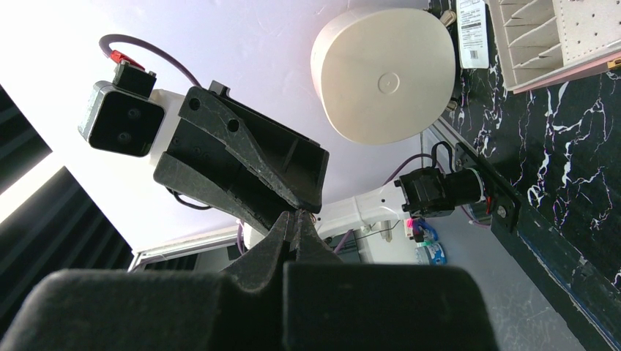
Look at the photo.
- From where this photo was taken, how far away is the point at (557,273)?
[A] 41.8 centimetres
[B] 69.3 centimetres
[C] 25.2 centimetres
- [A] 41.8 centimetres
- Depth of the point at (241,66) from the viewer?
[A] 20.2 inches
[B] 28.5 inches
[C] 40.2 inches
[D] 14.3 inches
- [B] 28.5 inches
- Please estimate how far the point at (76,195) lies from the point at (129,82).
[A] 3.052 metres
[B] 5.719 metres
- [A] 3.052 metres
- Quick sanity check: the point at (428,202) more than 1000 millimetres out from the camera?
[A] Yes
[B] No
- [B] No
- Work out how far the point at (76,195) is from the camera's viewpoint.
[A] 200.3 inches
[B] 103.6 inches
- [B] 103.6 inches
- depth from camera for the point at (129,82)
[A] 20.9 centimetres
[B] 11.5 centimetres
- [A] 20.9 centimetres
